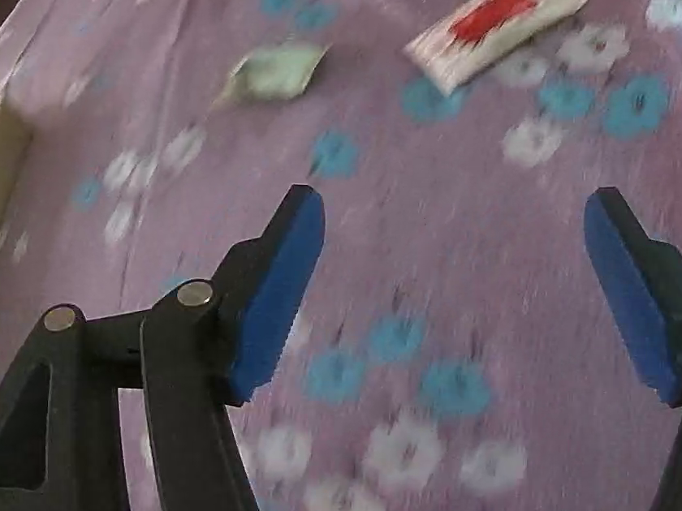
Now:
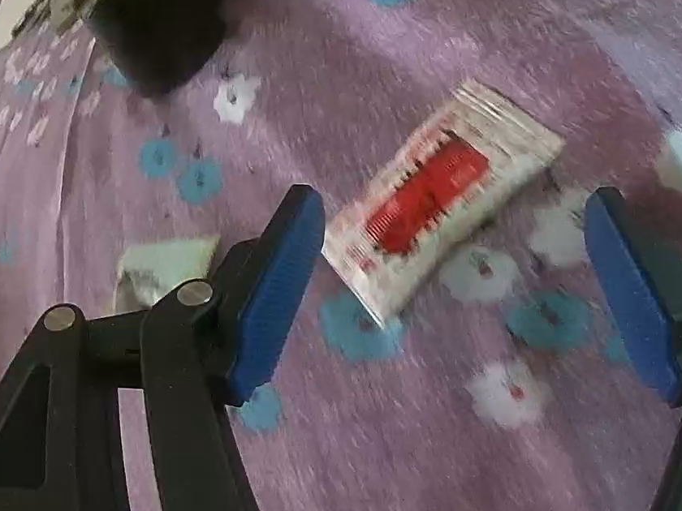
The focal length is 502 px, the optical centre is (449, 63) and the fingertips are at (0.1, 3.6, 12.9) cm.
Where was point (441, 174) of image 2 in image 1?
[504, 6]
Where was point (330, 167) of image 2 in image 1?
[425, 4]
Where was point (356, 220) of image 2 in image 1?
[442, 28]
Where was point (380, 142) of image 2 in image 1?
out of view
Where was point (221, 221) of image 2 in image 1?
[332, 40]
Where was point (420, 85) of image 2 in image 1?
out of view
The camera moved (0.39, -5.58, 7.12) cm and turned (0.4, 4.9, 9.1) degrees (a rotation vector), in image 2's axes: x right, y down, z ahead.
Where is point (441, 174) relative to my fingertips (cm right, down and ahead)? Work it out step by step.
Same point in image 1: (504, 6)
Lens distortion: small
Corrected for the turn = (504, 6) rotated by (-0.4, -4.9, -9.1) degrees = (452, 5)
Disparity in y = 5 − 174 = -169 px
Pixels from centre = 5 − 63 = -58 px
Depth = (focal length × move down − pixels from centre × move ahead) / disparity = (502 × (-5.58) − (-58) × 7.12) / (-169) = (-2801.16 − (-412.96)) / (-169) = -2388.2 / (-169) = 14.1 cm
Right of the camera = (x − centre x) × depth / focal length = (441 − 449) × 14.1 / 502 = -0.2 cm
Down from the camera = (y − centre y) × depth / focal length = (174 − 63) × 14.1 / 502 = 3.1 cm
From the fingertips = (right, down, depth) − fingertips = (-0.2, 3.1, 14.1) − (0.1, 3.6, 12.9) = (-0.3, -0.5, 1.2) cm
Would closing now pinch that exact spot? maybe
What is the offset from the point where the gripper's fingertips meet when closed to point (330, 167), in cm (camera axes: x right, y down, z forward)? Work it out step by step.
Same point in image 1: (425, 4)
Lens distortion: small
Corrected for the turn = (425, 4) rotated by (-0.4, -4.9, -9.1) degrees = (373, 15)
Disparity in y = 15 − 167 = -152 px
Pixels from centre = 15 − 63 = -48 px
Depth = (focal length × move down − pixels from centre × move ahead) / disparity = (502 × (-5.58) − (-48) × 7.12) / (-152) = (-2801.16 − (-341.76)) / (-152) = -2459.4 / (-152) = 16.2 cm
Right of the camera ≈ -4.0 cm
Down from the camera ≈ 3.5 cm
From the fingertips = (right, down, depth) − fingertips = (-4.0, 3.5, 16.2) − (0.1, 3.6, 12.9) = (-4.1, -0.1, 3.3) cm
Would closing now pinch that exact spot? no
